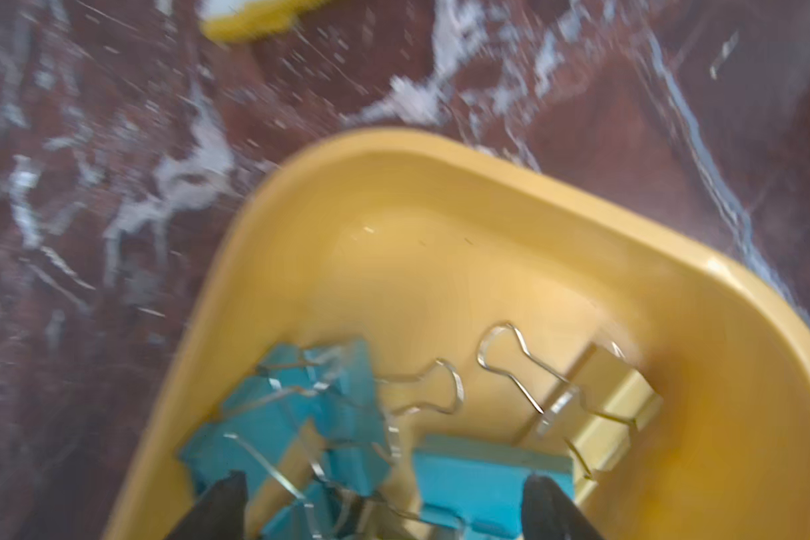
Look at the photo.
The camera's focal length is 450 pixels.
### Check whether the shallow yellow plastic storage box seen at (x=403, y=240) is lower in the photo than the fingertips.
no

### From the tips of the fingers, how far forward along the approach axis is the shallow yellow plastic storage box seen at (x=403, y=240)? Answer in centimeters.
10.3 cm

